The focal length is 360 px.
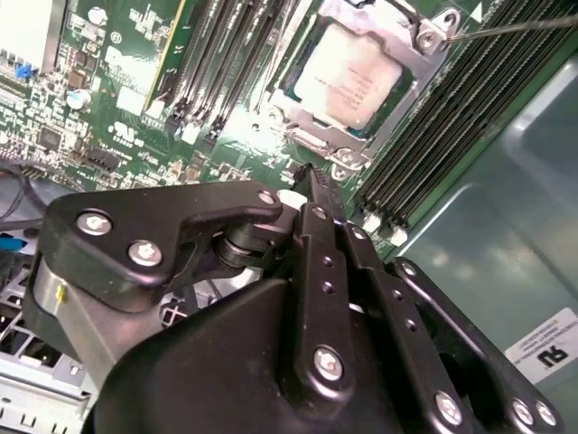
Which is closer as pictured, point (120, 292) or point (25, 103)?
point (120, 292)

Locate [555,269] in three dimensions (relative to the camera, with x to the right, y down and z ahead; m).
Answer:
(0.106, 0.022, 0.140)

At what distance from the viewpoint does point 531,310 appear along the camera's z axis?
0.462ft

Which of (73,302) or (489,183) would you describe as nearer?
(73,302)

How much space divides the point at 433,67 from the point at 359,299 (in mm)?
139

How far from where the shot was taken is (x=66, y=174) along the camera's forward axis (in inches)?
8.80

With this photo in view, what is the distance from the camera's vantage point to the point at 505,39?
6.83 inches

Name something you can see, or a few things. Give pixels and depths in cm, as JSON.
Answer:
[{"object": "green motherboard", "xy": [108, 108], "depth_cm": 20.0}, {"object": "cpu", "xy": [348, 78], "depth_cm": 18.0}]

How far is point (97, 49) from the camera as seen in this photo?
18.3 centimetres

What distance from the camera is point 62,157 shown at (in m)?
0.217

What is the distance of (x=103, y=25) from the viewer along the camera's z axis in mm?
177

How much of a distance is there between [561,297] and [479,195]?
0.076 m

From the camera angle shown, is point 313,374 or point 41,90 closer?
point 313,374

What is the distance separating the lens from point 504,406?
0.081m

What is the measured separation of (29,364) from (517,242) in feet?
0.870

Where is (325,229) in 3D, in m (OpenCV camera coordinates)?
(0.012, 0.005, 0.119)

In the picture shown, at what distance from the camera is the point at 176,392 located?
0.181ft

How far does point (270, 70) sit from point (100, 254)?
145 millimetres
